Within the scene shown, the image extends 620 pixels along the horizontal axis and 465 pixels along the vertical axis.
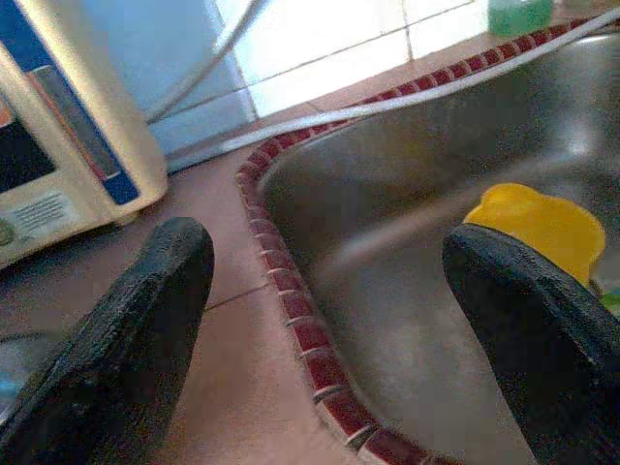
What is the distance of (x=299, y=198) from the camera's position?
1.205 ft

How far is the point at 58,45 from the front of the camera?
213mm

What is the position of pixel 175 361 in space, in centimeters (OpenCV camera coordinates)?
(-2.7, 2.5, 7.6)

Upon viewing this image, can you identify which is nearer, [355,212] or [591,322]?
[591,322]

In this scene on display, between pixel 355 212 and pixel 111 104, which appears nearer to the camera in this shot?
pixel 111 104

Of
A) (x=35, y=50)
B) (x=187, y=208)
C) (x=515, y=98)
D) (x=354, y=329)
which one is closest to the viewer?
(x=35, y=50)

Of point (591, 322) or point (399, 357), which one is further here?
point (399, 357)

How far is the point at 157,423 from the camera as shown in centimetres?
7.0

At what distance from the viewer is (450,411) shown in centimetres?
27.0

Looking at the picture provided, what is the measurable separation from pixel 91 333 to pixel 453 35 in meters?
0.49

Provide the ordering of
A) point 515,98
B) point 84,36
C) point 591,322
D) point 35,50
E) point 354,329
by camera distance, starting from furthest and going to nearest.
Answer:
point 515,98 → point 354,329 → point 84,36 → point 35,50 → point 591,322

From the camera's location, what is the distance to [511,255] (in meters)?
0.08

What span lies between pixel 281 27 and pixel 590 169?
0.36 m

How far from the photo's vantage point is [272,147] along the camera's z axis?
1.166 ft

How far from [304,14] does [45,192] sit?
0.29 metres

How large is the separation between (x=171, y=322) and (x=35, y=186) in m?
0.22

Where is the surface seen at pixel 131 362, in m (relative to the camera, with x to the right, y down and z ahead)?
(-0.028, 0.020, 0.061)

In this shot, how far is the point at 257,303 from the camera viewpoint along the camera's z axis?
19.6 centimetres

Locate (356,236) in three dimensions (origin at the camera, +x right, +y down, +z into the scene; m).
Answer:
(0.046, 0.005, 0.401)

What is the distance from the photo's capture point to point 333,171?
37.5 cm

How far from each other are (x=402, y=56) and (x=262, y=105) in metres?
0.17

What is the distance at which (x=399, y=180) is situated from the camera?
0.40 meters

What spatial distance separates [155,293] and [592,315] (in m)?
0.07
